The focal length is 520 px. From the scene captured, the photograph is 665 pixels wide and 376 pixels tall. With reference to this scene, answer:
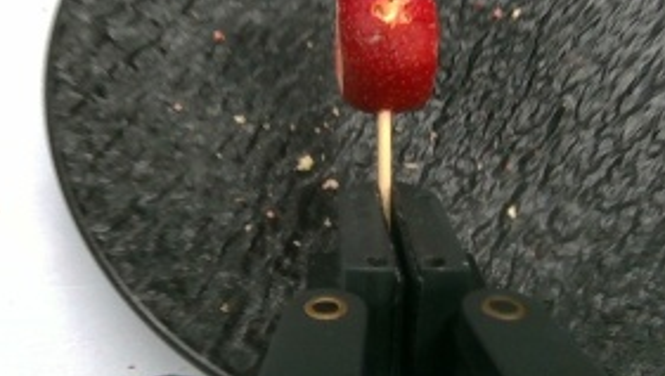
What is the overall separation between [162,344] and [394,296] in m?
0.081

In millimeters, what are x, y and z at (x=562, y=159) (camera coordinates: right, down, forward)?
(71, -9, 158)

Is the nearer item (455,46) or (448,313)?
(448,313)

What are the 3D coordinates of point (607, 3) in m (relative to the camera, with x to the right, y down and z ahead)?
(0.096, -0.064, 0.179)

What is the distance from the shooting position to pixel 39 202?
0.144m

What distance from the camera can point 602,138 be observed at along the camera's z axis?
0.161 meters

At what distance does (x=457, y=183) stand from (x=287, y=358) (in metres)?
0.102

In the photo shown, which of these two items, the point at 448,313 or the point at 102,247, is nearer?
the point at 448,313

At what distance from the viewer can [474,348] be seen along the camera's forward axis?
6.6cm

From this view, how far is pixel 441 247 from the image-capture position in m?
0.082

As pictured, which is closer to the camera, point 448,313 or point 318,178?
point 448,313

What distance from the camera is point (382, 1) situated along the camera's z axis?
0.301 feet

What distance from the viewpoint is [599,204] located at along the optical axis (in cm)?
15.1

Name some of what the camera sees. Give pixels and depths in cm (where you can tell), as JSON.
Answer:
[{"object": "round black textured plate", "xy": [597, 126], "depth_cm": 16.3}, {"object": "thin wooden skewer", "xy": [382, 154]}]

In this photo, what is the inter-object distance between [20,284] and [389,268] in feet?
0.355

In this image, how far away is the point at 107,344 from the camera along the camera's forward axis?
0.132 metres

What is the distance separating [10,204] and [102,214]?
0.040m

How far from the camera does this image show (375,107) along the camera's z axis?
0.321 feet
